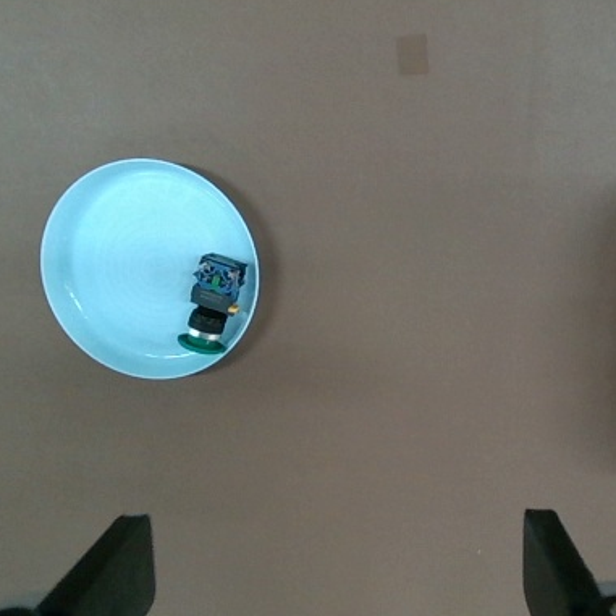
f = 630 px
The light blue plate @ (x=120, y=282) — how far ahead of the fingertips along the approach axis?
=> About 0.375 m, forward only.
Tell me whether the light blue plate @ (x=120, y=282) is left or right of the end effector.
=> I'm going with left.
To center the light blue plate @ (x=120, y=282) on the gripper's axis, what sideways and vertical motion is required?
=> It's 0.214 m to the left and 0.034 m up in the gripper's frame.
